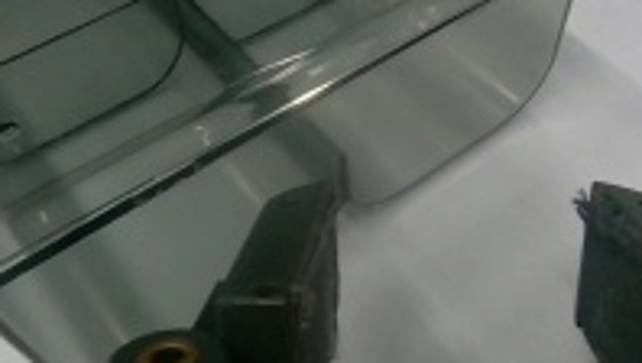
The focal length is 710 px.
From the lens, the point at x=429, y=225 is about 14.8 centimeters away.
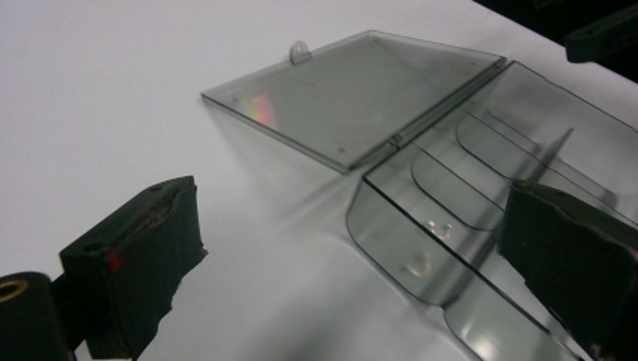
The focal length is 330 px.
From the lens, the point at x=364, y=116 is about 23.6 centimeters away.
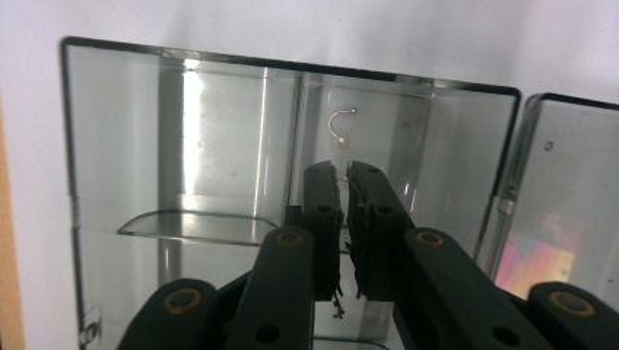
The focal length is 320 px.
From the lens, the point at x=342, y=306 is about 14.9 centimeters away.
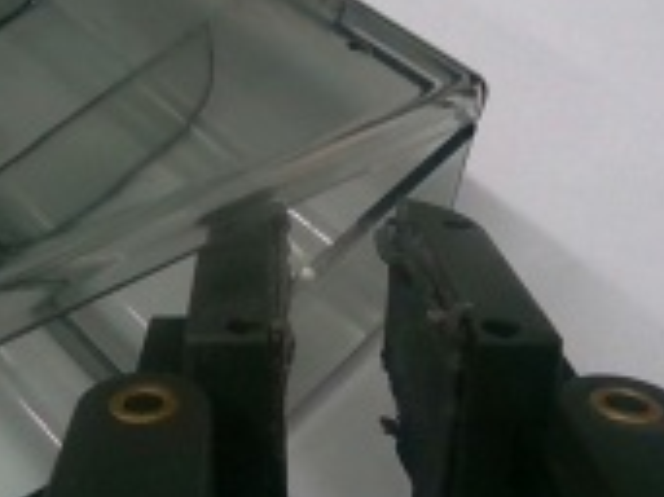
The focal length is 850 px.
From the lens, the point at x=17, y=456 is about 14.2 centimeters away.
